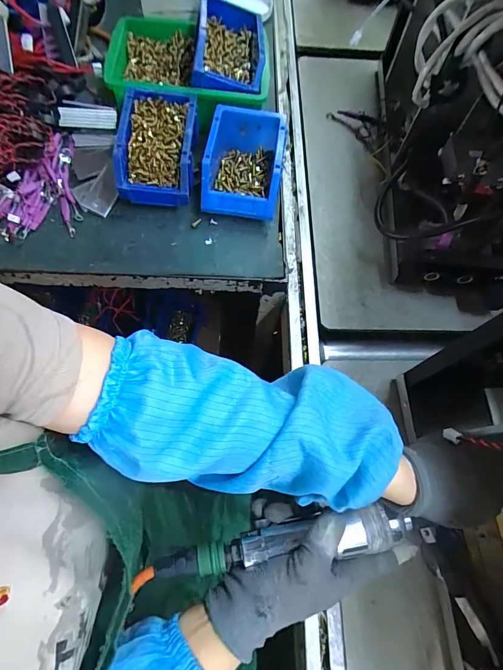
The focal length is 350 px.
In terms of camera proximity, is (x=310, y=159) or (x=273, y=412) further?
(x=310, y=159)

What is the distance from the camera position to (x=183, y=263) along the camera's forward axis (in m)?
0.505

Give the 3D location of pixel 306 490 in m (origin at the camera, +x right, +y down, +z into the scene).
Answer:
(0.042, 0.120, 0.272)

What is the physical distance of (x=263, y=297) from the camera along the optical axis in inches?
21.39

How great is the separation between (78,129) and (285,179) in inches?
13.35

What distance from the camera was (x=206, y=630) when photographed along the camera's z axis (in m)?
0.287

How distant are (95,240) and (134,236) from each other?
0.056m

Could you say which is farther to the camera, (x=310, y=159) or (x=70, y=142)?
(x=310, y=159)

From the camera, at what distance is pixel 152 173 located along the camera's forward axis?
499 mm

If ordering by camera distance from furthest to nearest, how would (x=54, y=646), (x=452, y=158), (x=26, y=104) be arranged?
(x=26, y=104) > (x=452, y=158) > (x=54, y=646)

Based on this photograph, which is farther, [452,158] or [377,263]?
[377,263]

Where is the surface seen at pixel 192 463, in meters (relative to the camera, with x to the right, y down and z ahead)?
(-0.041, 0.091, 0.248)

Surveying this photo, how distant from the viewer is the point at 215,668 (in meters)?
0.273

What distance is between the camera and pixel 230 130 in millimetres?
537

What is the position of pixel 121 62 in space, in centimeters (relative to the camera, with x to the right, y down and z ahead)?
(-21.6, -45.5, 58.8)

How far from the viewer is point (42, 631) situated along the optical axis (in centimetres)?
20.0

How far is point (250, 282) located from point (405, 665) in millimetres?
466

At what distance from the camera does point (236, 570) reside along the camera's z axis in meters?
0.303

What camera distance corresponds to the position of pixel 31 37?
1.765 feet

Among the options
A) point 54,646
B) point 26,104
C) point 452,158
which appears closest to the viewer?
point 54,646

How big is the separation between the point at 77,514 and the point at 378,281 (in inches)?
19.09

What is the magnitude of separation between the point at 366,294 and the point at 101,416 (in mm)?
424

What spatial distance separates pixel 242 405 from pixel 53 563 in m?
0.148
